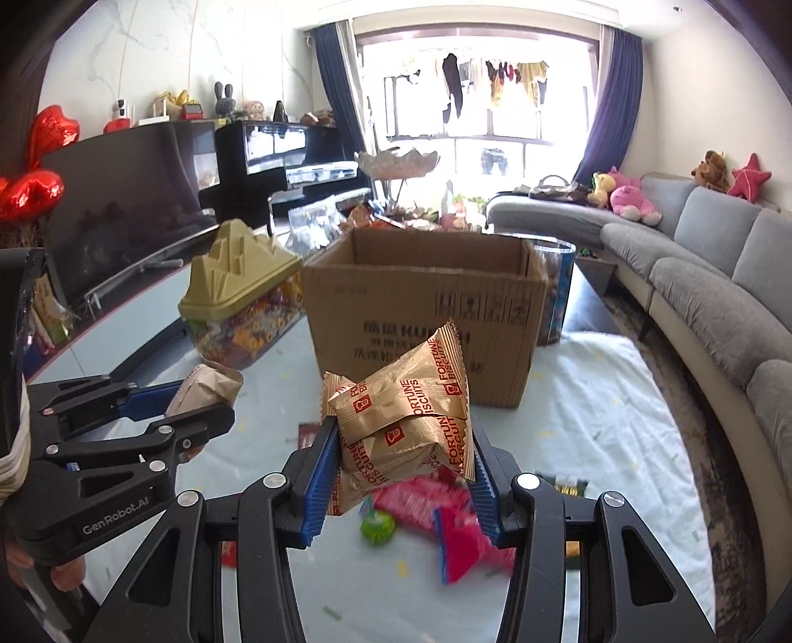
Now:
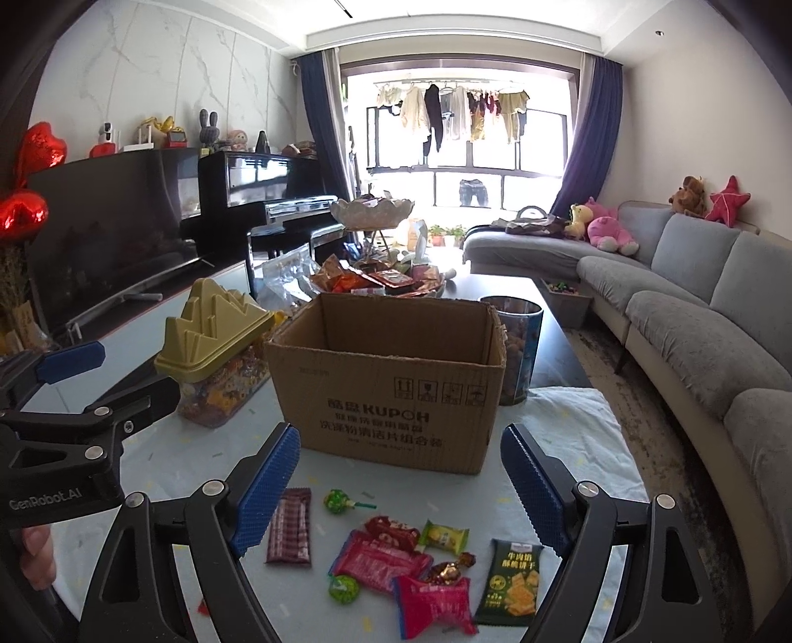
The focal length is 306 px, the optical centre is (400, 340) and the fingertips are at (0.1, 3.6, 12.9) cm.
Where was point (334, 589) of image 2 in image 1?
[368, 525]
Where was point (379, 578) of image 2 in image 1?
[418, 513]
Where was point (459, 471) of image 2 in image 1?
[498, 403]
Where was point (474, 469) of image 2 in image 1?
[514, 401]
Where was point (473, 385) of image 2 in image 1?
[517, 299]
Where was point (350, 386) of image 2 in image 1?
[388, 304]
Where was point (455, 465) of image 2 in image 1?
[494, 396]
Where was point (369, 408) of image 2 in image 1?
[407, 330]
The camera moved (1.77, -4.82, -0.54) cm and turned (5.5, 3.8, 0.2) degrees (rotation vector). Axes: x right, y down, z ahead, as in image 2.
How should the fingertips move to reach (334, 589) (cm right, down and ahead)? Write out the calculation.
Match in image 1: (368, 525)
Lens distortion: too large to triangulate
Depth ≈ 18.0 cm
Right of the camera ≈ -5.2 cm
Down from the camera ≈ 19.9 cm
From the fingertips = (right, down, depth) - fingertips = (-5.2, 19.9, 18.0) - (0.1, 3.6, 12.9) = (-5.3, 16.3, 5.1) cm
Would the fingertips close on that exact spot? no
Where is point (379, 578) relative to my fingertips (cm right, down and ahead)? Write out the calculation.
Match in image 1: (418, 513)
Lens distortion: too large to triangulate
Depth ≈ 19.5 cm
Right of the camera ≈ -1.7 cm
Down from the camera ≈ 19.5 cm
From the fingertips = (right, down, depth) - fingertips = (-1.7, 19.5, 19.5) - (0.1, 3.6, 12.9) = (-1.8, 15.9, 6.6) cm
Would the fingertips close on that exact spot? no
